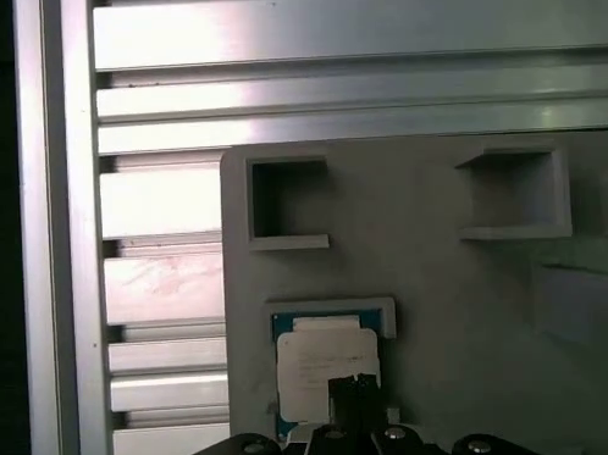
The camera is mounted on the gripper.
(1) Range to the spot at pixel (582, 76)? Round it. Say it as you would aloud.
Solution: twenty-three centimetres
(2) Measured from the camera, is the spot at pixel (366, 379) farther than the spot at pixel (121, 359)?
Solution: no
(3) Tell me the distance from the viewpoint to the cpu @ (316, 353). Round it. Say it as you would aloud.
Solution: twenty-one centimetres
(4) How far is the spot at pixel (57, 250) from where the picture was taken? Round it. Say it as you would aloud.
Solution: twenty-three centimetres
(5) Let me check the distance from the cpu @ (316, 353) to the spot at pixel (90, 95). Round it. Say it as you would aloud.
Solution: sixteen centimetres
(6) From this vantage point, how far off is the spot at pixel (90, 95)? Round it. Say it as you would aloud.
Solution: twenty-three centimetres
